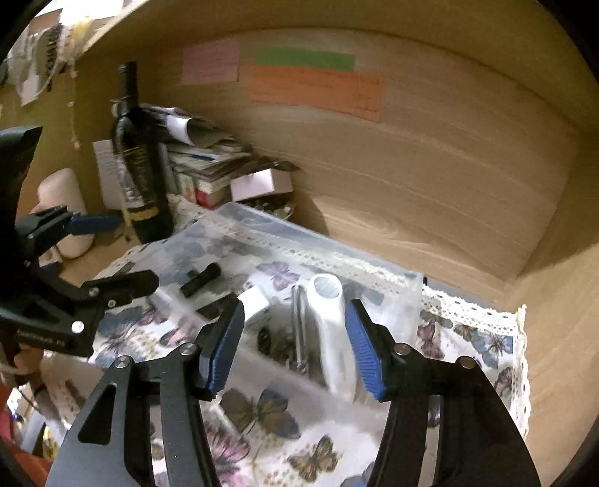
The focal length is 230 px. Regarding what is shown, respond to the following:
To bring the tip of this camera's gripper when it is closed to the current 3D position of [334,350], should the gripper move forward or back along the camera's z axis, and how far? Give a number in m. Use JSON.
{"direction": "forward", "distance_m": 0.070}

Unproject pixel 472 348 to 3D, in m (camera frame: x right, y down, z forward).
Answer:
(0.241, 0.136, 0.220)

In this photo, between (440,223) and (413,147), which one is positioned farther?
(440,223)

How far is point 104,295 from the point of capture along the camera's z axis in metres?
0.09

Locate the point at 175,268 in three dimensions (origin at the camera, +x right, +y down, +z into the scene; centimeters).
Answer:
(-16.2, 2.7, 28.6)

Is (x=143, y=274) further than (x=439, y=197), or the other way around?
(x=439, y=197)

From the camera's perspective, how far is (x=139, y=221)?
0.985ft

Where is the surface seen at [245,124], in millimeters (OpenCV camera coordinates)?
(-83, -211, 348)

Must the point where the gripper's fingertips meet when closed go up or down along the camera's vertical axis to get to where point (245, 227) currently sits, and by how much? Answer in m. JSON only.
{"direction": "up", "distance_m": 0.066}

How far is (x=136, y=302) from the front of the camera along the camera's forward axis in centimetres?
23.6

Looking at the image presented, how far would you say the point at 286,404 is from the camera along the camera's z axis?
175mm

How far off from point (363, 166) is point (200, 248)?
0.869 ft

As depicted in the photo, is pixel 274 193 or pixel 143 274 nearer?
pixel 143 274

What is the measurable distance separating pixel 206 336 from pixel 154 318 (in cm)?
19.4

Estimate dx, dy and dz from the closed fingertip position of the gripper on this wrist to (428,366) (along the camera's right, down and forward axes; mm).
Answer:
(46, 5, -65)

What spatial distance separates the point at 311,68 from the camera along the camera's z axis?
25.3 centimetres

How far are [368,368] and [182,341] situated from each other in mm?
205

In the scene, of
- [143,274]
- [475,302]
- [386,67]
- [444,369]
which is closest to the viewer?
[444,369]

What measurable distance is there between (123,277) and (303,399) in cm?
17.9

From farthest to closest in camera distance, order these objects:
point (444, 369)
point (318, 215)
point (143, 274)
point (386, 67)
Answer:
1. point (318, 215)
2. point (386, 67)
3. point (143, 274)
4. point (444, 369)

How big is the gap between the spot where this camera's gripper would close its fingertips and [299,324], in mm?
126

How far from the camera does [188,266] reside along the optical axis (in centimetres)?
29.2

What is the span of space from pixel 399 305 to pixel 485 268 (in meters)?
0.18

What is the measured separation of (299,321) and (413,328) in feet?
0.47

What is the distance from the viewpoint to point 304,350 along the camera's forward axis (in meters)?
0.22

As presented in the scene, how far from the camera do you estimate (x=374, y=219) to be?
1.137 feet

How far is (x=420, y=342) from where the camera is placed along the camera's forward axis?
23.2 centimetres
